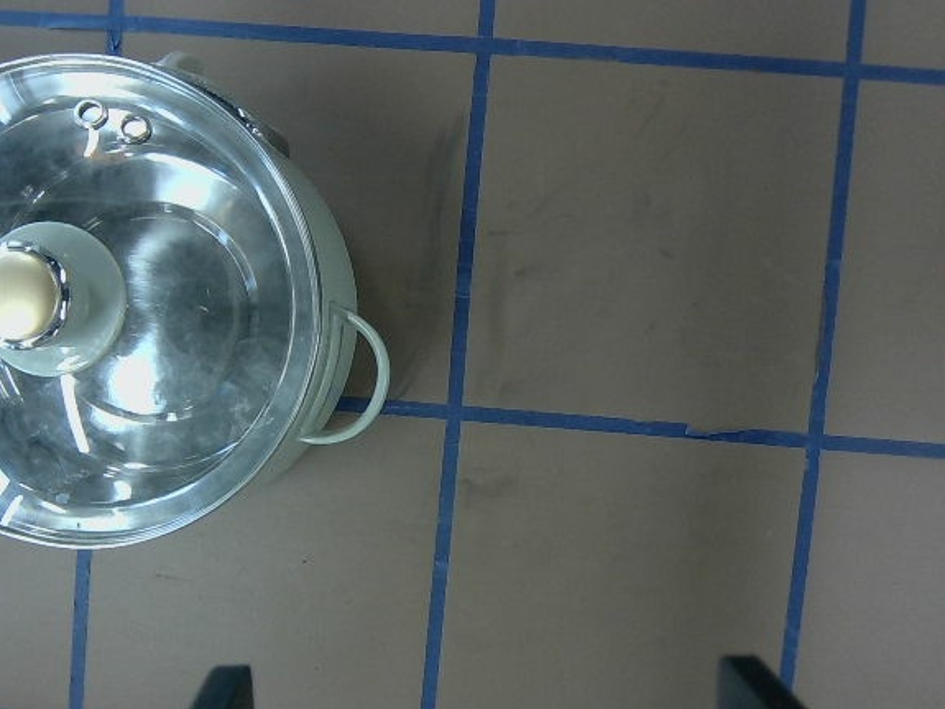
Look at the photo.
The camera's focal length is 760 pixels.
Input: As a shutter curtain closes across the frame starting from the right, which is hidden last, the lid at <107, 288> or the pot handle at <329, 436>?
Output: The lid.
Input: If this photo were cut into a left photo and a right photo, which one, right or left, would the lid at <107, 288> mostly be missing from?
Output: Right.
